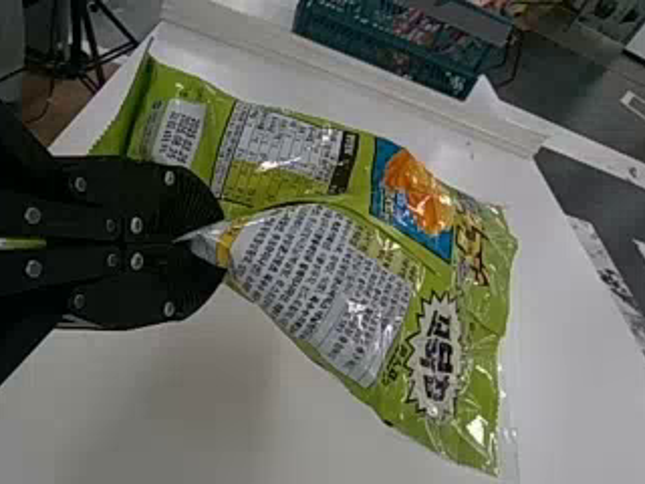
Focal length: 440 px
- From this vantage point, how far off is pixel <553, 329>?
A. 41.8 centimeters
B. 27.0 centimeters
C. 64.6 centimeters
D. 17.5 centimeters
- A. 41.8 centimeters
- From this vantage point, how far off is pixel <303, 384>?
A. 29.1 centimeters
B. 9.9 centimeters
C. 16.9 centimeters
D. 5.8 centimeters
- A. 29.1 centimeters
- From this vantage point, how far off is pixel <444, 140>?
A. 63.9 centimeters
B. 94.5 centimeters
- A. 63.9 centimeters
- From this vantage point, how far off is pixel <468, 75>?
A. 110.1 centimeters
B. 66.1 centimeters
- B. 66.1 centimeters
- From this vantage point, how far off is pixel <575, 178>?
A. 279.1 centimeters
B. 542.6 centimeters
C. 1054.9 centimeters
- A. 279.1 centimeters
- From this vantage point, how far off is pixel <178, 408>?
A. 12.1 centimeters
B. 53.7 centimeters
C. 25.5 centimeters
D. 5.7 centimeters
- C. 25.5 centimeters
